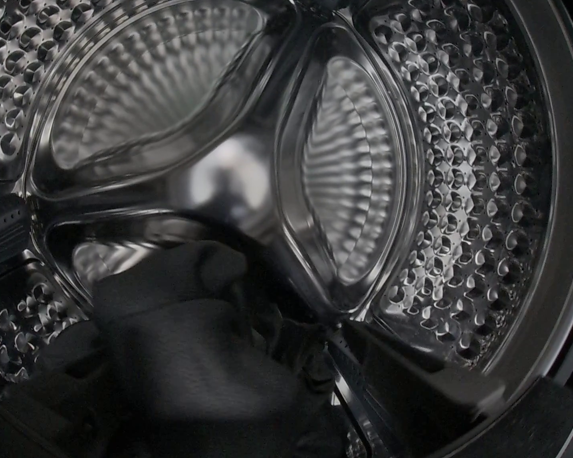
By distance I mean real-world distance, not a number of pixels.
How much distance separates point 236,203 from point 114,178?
123 millimetres

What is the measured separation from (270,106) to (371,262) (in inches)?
9.55

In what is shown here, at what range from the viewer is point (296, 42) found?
176mm

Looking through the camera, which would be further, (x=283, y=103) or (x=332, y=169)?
(x=332, y=169)

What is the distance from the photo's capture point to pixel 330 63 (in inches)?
8.05

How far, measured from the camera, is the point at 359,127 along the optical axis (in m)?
0.247

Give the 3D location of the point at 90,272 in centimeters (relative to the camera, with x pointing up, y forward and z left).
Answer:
(-5.5, 17.3, 22.6)

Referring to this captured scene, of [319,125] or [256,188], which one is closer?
[256,188]

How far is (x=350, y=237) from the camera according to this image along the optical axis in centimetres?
27.4

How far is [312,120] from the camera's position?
0.661 ft

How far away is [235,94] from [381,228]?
0.250m

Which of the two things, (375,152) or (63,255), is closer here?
(63,255)

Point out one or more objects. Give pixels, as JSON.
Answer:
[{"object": "dark garment", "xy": [187, 382]}, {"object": "drum", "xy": [171, 88]}]

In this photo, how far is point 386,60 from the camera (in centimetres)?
20.4

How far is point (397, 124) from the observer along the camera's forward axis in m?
0.253

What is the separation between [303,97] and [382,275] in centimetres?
25.7

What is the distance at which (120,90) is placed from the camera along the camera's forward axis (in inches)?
5.89

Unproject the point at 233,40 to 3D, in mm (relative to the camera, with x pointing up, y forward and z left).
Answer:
(205, 167, 48)
